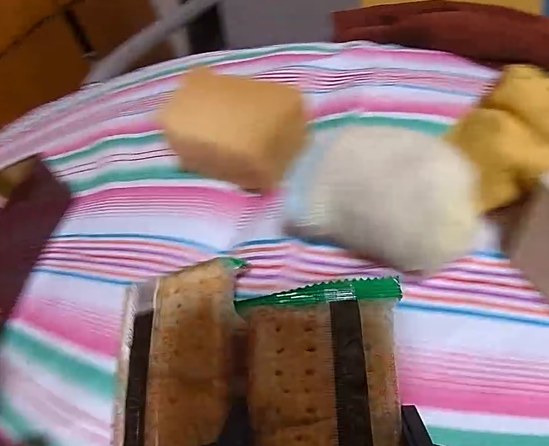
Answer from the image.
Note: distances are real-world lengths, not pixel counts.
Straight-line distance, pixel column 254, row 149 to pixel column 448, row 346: 0.137 m.
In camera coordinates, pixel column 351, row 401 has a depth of 0.100 m.
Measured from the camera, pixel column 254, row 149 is 0.200 m away.
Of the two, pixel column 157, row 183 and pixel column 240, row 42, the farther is pixel column 240, row 42.
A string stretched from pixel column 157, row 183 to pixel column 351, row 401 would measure 0.202 m.
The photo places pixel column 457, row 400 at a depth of 0.112 m.
